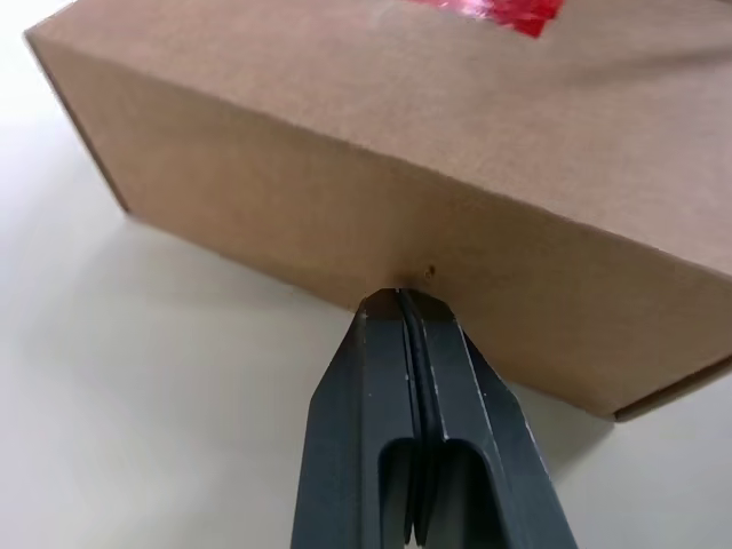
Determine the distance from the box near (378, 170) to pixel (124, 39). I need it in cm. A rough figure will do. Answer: ~6 cm
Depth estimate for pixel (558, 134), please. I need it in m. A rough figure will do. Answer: ~0.08 m
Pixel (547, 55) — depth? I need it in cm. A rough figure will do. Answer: ~9 cm
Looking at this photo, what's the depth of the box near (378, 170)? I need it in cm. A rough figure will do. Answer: ~8 cm
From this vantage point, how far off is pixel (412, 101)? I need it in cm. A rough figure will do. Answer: ~8 cm
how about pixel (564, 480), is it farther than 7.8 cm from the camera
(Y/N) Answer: Y
